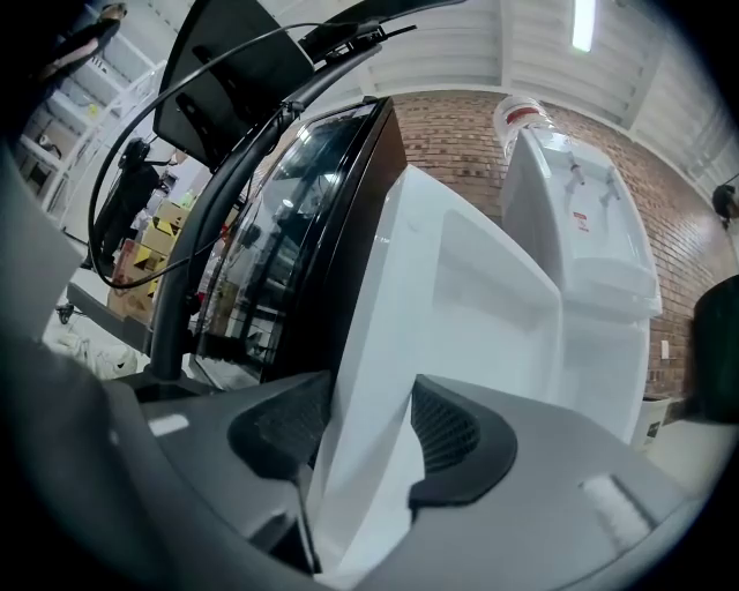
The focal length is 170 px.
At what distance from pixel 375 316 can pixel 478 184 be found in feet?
2.988

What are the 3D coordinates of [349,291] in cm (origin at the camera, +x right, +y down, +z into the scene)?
(-4.7, 0.0, 38.7)

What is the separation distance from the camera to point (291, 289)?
10.86 inches

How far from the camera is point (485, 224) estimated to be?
0.107 meters

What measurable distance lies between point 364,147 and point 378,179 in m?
0.103

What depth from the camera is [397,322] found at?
8.8cm

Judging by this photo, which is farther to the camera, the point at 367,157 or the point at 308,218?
the point at 367,157

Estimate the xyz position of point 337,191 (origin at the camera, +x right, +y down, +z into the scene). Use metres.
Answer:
(-0.062, -0.194, 0.307)

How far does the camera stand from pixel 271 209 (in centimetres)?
37.7

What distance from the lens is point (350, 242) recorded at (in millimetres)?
363

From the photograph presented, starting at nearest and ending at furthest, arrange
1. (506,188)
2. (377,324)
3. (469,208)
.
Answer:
(377,324) < (469,208) < (506,188)

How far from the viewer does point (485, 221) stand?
10.8 centimetres

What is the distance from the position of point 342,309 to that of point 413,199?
30.5 cm

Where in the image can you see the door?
(462,313)

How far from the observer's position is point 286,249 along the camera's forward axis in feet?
1.020

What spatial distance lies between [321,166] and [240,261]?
0.302 metres

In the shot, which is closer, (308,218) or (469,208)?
(469,208)

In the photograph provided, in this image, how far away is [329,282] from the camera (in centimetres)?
31.9
